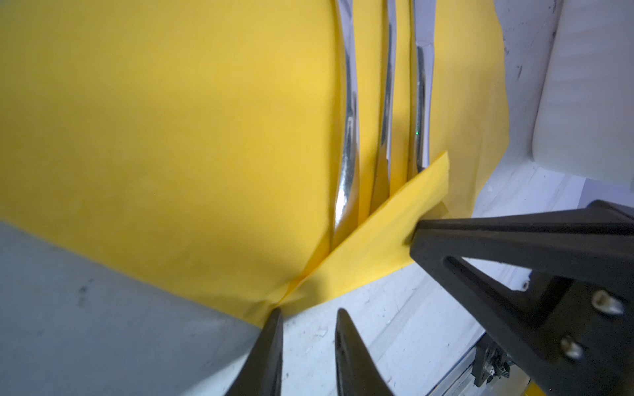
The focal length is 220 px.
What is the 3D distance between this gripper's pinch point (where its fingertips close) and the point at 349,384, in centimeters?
2.9

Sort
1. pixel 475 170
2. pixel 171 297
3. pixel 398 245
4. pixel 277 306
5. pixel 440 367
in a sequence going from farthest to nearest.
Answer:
pixel 440 367 → pixel 475 170 → pixel 398 245 → pixel 277 306 → pixel 171 297

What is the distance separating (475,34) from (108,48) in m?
0.162

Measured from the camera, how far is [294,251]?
9.2 cm

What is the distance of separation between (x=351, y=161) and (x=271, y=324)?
0.216ft

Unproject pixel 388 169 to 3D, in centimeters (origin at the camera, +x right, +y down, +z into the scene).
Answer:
(3.7, -1.2, 10.8)

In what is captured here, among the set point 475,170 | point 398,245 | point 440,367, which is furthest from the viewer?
point 440,367

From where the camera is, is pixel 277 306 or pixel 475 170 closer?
pixel 277 306

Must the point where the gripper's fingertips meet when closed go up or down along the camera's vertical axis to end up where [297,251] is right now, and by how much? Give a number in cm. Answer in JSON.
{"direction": "up", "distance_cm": 2.9}

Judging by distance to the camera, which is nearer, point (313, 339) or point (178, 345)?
point (178, 345)

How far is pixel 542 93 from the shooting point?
19.4 centimetres

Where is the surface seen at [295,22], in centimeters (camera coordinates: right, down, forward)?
(-0.5, -5.0, 6.9)

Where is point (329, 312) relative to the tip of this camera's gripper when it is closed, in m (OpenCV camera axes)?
(0.010, 0.006, 0.021)

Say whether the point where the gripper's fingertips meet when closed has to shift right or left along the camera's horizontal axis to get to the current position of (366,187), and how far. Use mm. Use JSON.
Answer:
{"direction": "right", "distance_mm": 26}

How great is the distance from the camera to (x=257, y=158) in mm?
74

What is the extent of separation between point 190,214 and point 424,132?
11.1 centimetres

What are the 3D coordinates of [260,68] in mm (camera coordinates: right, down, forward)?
(-15, -36, 67)

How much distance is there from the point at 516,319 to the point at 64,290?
0.164 m

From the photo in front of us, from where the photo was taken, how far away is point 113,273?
0.207 ft

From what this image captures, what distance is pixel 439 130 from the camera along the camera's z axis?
12.5 centimetres

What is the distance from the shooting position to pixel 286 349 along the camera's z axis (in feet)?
0.345

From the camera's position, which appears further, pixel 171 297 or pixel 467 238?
pixel 467 238

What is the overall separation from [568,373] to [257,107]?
0.470 feet

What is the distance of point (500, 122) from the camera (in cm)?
16.5

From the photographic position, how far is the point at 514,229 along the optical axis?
0.103 m

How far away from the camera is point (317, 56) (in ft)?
0.248

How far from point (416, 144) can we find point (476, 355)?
30.2 cm
